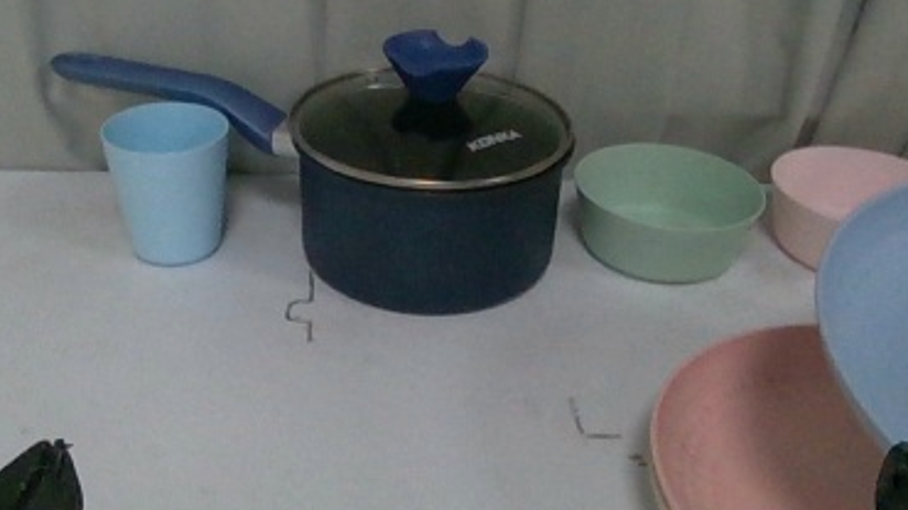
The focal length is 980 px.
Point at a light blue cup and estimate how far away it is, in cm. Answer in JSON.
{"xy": [163, 145], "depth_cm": 62.0}
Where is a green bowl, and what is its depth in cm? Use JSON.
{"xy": [639, 229], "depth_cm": 58.7}
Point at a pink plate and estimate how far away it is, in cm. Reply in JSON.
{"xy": [764, 457], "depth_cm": 45.5}
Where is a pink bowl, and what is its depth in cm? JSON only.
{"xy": [823, 182], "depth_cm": 67.8}
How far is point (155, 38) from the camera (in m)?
0.633
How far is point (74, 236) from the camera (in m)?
0.645
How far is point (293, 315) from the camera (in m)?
0.575
